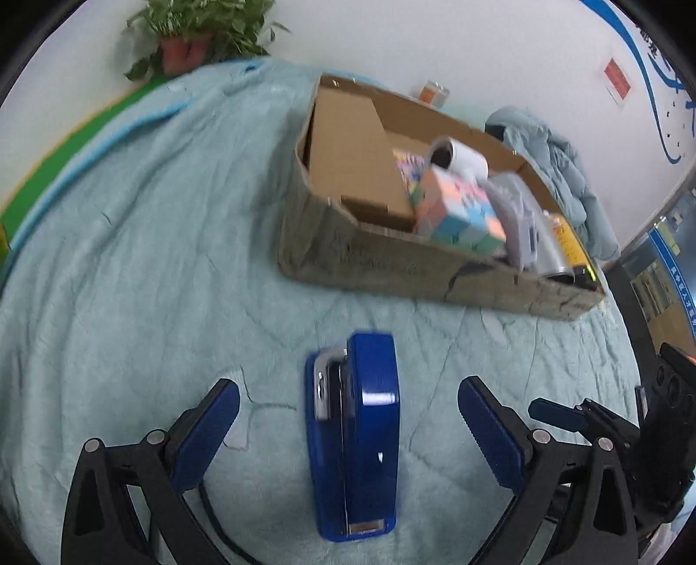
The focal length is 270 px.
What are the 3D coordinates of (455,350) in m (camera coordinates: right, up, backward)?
(0.098, -0.045, -0.229)

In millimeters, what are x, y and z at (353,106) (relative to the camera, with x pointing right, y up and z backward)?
(8, 255, -283)

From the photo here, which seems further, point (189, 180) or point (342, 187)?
point (189, 180)

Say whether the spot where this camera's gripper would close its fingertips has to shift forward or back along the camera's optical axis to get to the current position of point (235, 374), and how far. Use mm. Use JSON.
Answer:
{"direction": "forward", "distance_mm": 33}

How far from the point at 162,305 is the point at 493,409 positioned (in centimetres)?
21.2

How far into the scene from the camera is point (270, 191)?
25.5 centimetres

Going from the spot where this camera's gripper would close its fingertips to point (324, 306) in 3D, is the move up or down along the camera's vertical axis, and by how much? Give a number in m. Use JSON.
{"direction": "up", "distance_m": 0.031}

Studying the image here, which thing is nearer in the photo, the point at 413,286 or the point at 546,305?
the point at 413,286

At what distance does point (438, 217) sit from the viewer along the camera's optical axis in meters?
0.169

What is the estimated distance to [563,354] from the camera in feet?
0.927

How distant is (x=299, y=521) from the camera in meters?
0.127

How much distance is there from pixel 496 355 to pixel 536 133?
0.609 m

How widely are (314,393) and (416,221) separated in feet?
0.468

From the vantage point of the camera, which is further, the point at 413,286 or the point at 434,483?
the point at 413,286

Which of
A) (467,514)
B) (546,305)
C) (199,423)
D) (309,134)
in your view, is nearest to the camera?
(199,423)

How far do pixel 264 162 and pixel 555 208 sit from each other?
1.682ft

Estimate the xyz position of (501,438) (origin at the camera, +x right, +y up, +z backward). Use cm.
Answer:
(5.0, -4.4, -6.8)

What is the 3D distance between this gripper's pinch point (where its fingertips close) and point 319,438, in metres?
0.059

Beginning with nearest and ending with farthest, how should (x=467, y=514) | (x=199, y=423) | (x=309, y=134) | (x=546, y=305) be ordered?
(x=199, y=423)
(x=467, y=514)
(x=309, y=134)
(x=546, y=305)

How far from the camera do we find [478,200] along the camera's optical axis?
186 mm

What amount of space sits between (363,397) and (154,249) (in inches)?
8.12

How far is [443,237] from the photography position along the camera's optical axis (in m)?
0.177

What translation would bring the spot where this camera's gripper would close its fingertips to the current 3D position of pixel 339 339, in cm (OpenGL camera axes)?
(-0.6, 0.6, -7.1)

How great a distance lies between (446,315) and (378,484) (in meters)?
0.168

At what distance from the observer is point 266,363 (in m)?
0.175

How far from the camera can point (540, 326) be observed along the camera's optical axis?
0.293 metres

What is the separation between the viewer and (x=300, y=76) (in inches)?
21.16
